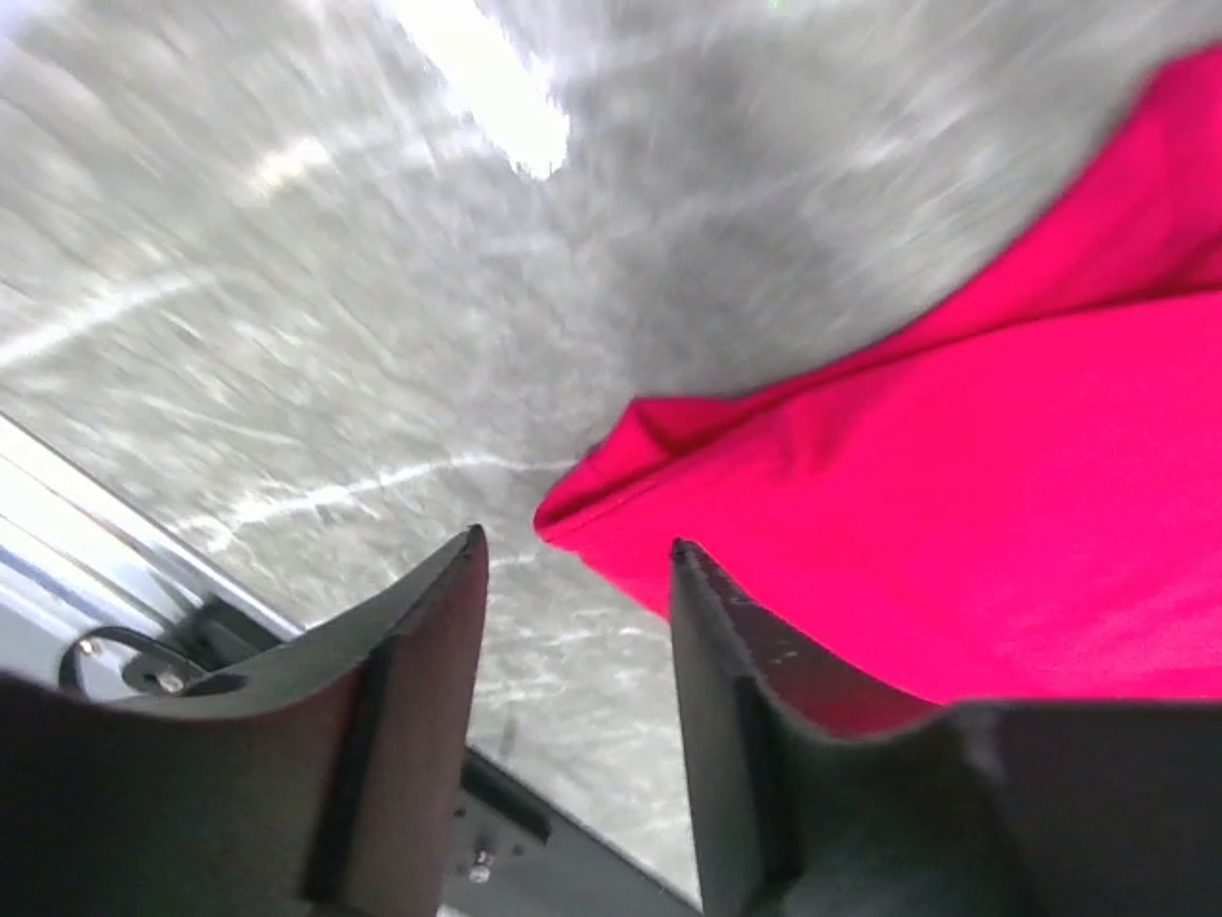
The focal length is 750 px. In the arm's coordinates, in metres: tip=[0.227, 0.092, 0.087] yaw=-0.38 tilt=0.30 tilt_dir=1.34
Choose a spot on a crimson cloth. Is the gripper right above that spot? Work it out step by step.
Crimson cloth: pixel (978, 505)
Where the gripper would land: (604, 375)
Error right in the image ≈ 0.114 m
Error up in the image ≈ -0.036 m
Image right, in the arm's axes = (cos(yaw), sin(yaw)) = (cos(-0.38), sin(-0.38)) = (0.929, -0.371)
Image up, in the arm's axes = (-sin(yaw), cos(yaw)) = (0.371, 0.929)
Move = error right × image right + error up × image up = 0.114 × (0.929, -0.371) + (-0.036) × (0.371, 0.929) = (0.093, -0.076) m
New position = tip + move = (0.227, 0.092) + (0.093, -0.076) = (0.320, 0.016) m
Distance to move = √(0.093² + (-0.076)²) = 0.120 m
Lined up (within 0.02 m)? 0.120 ≥ 0.02, so no
